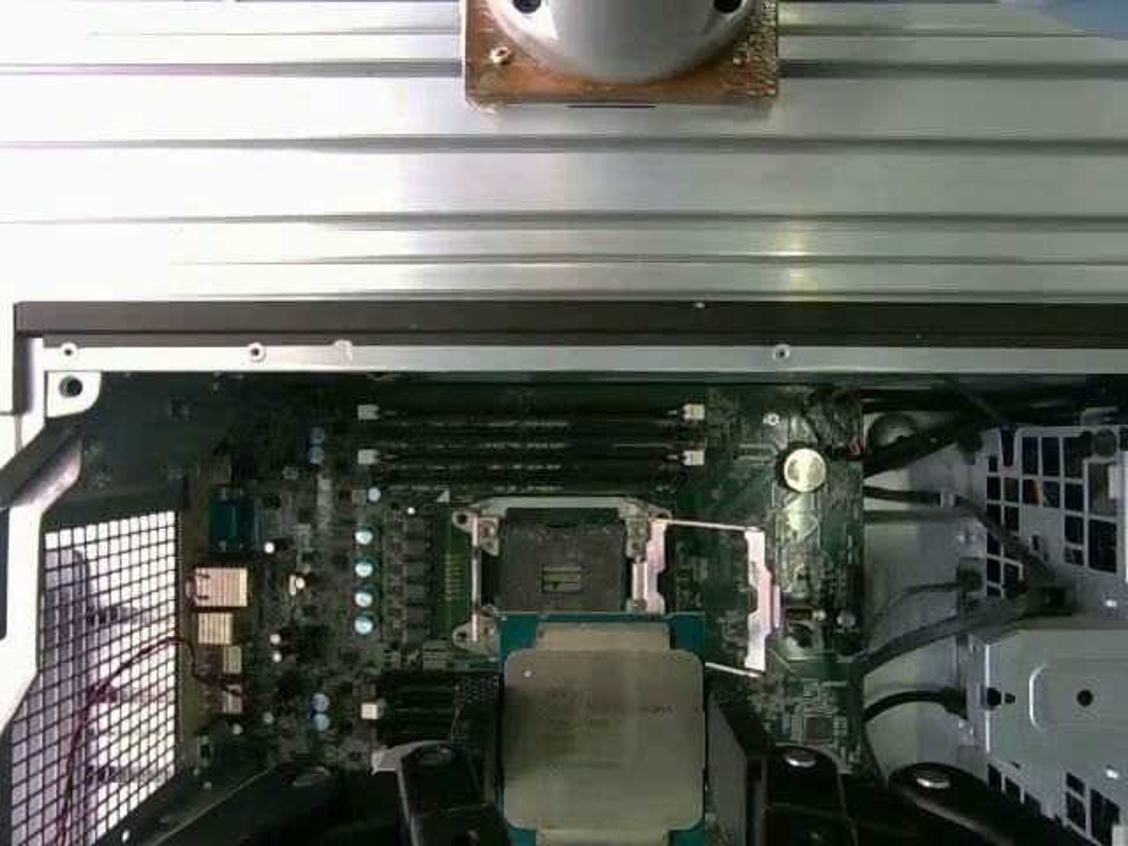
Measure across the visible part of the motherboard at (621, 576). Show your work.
True size ≈ 30.2 cm
Endpoints: (197, 569), (861, 580)
Size in the image = √((861 − 197)² + (580 − 569)²) = 664 px
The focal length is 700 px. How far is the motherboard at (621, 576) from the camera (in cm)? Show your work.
Distance from the camera = focal length × true size / size in the image = 700 × 30.2 / 664 = 31.8 cm
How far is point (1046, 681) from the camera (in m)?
0.244
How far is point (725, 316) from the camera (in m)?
0.182
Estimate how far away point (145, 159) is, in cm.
35.6
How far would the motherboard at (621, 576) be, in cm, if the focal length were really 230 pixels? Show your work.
Distance from the camera = focal length × true size / size in the image = 230 × 30.2 / 664 = 10.5 cm
